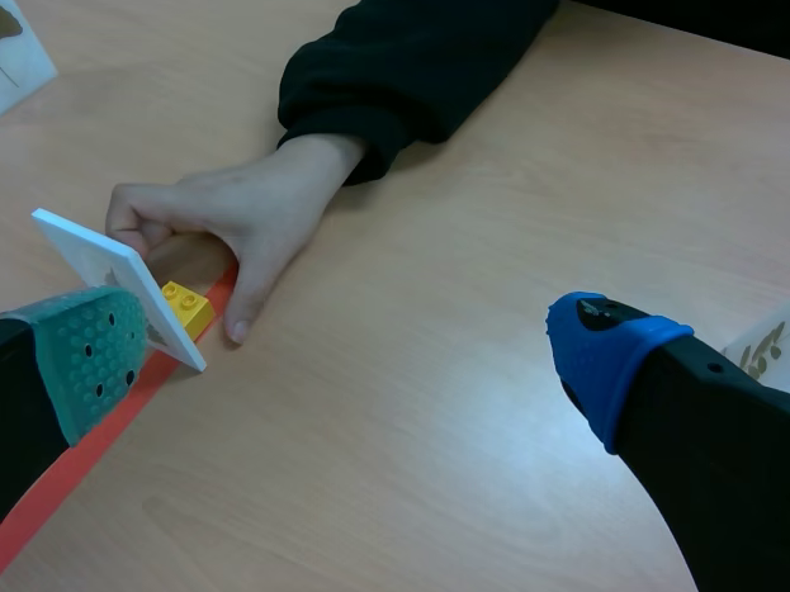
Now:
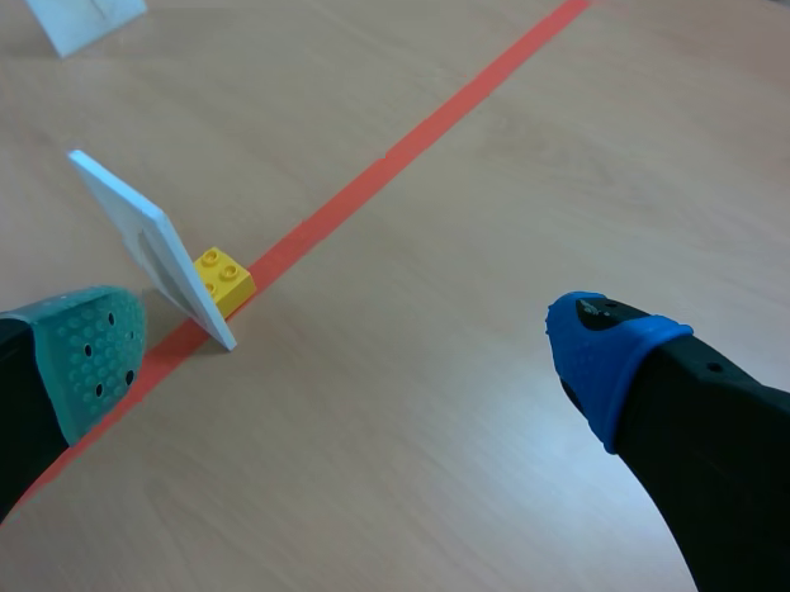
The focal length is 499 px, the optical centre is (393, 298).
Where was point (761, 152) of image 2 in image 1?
[620, 137]
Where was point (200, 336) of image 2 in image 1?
[171, 364]
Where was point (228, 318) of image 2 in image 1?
[196, 341]
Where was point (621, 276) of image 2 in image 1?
[528, 253]
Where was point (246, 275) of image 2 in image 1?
[205, 302]
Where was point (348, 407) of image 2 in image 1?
[317, 401]
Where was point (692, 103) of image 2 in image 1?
[561, 103]
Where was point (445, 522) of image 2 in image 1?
[419, 479]
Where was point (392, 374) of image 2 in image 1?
[351, 366]
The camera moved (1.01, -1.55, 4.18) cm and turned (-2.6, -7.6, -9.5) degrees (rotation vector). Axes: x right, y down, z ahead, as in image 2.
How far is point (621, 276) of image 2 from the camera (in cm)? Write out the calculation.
In image 1: (528, 253)
Lens distortion: small
Corrected for the turn = (528, 253) rotated by (2.6, 7.6, 9.5) degrees = (611, 257)
Shift in y = 257 - 276 = -19 px
Pixels from centre = 257 - 298 = -41 px
Depth = (focal length · move down - pixels from centre · move ahead) / shift = (499 · (-1.55) - (-41) · 4.18) / (-19) = (-773.45 - (-171.38)) / (-19) = -602.07 / (-19) = 31.7 cm
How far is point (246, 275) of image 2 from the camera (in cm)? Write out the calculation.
In image 1: (205, 302)
Lens distortion: small
Corrected for the turn = (205, 302) rotated by (2.6, 7.6, 9.5) degrees = (280, 255)
Shift in x = 280 - 246 = 34 px
Pixels from centre = 280 - 393 = -113 px
Depth = (focal length · move right - pixels from centre · move ahead) / shift = (499 · 1.01 - (-113) · 4.18) / 34 = (503.99 - (-472.34)) / 34 = 976.33 / 34 = 28.7 cm
